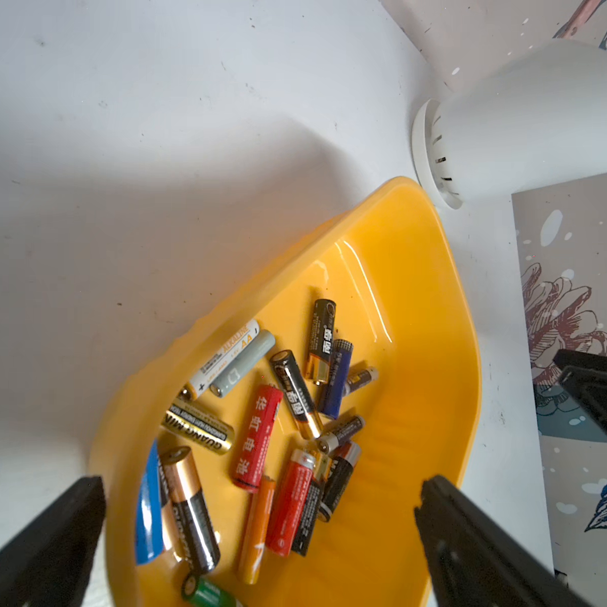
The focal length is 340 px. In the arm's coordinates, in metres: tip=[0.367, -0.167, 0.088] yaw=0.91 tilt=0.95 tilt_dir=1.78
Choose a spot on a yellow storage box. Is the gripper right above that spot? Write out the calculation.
Yellow storage box: pixel (440, 315)
Spot straight below the gripper: (158, 450)
Gap right in the picture ≈ 0.190 m
Gap up in the picture ≈ 0.068 m
Picture right, in the arm's axes = (cos(yaw), sin(yaw)) = (cos(0.91), sin(0.91)) = (0.614, 0.790)
Picture up, in the arm's axes = (-sin(yaw), cos(yaw)) = (-0.790, 0.614)
Move = gap right * picture right + gap up * picture up = 0.190 * (0.614, 0.790) + 0.068 * (-0.790, 0.614) = (0.063, 0.192) m
New position = tip + move = (0.367, -0.167) + (0.063, 0.192) = (0.430, 0.025) m
Length of the move = sqrt(0.063^2 + 0.192^2) = 0.202 m
Lined up (within 0.02 m)? 0.202 >= 0.02, so no
